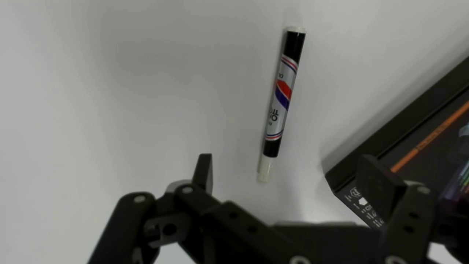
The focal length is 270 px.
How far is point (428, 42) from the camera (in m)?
0.223
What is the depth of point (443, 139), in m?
0.219
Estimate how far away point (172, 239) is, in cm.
11.6
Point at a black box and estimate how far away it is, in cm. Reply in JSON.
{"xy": [419, 145], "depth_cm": 22.3}
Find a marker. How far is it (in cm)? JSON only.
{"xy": [295, 32], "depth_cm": 21.7}
